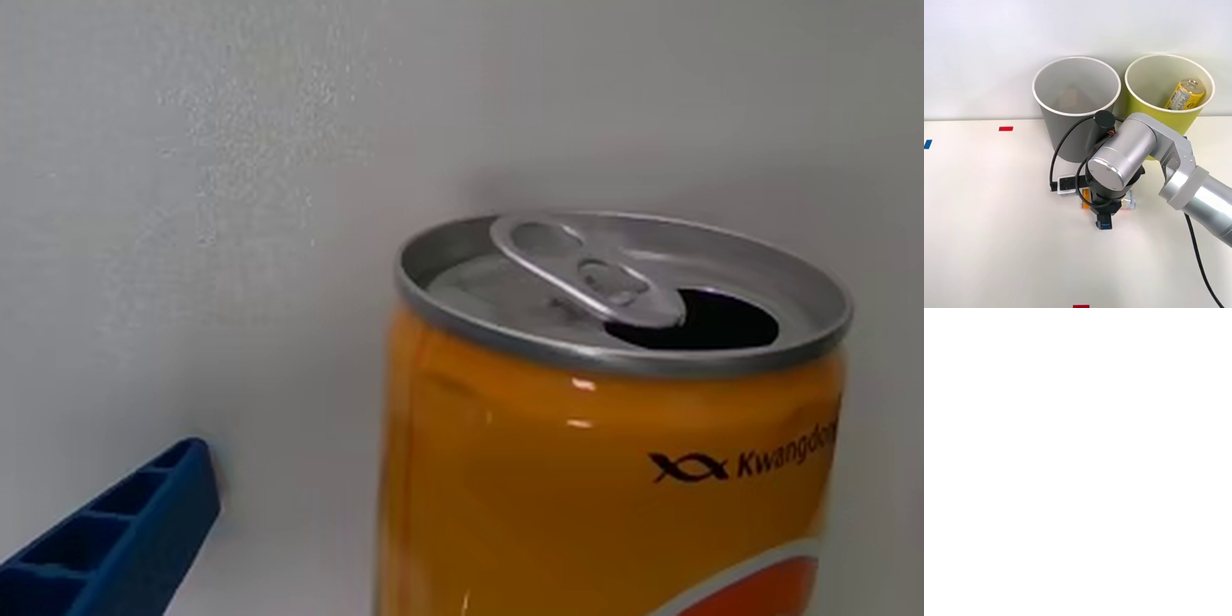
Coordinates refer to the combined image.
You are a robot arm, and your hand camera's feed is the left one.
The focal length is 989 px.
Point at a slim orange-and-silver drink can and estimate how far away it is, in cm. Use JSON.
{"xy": [606, 594], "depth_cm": 9.3}
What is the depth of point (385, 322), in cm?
14.0
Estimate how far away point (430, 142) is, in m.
0.14
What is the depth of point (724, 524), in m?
0.09
